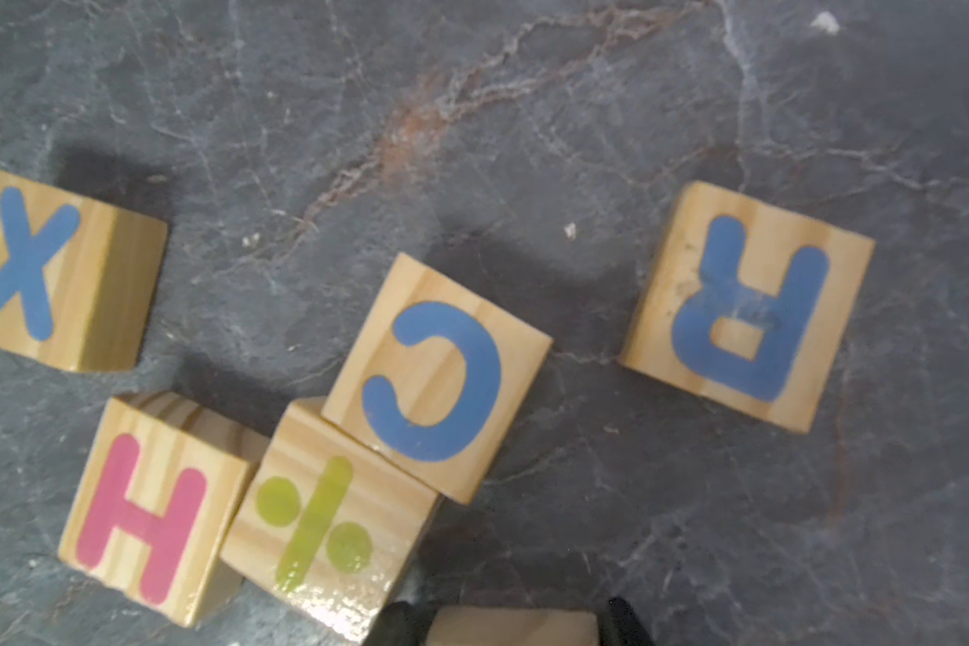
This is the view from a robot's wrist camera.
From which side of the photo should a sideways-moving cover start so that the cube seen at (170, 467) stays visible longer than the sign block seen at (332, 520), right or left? right
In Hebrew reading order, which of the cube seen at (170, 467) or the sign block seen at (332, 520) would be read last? the cube
